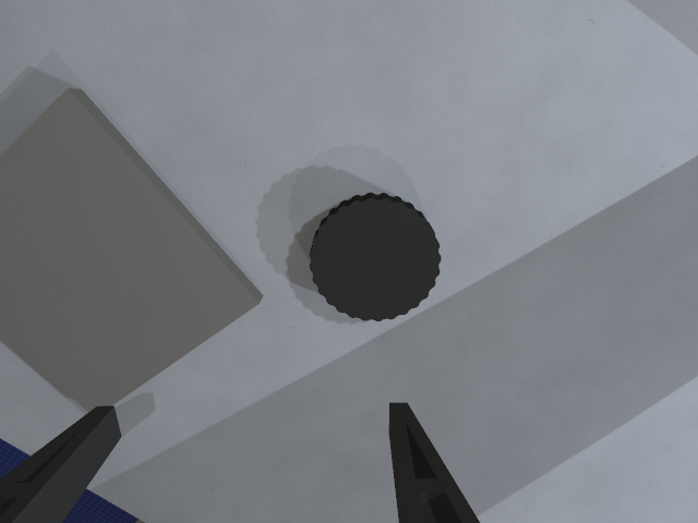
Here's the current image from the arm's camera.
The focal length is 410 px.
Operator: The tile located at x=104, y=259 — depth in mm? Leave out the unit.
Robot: 178
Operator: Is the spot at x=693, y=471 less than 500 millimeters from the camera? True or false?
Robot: true
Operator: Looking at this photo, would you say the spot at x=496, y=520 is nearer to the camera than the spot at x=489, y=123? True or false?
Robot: false
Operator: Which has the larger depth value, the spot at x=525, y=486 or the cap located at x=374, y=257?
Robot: spot at x=525, y=486
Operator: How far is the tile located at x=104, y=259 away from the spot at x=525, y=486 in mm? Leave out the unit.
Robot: 243
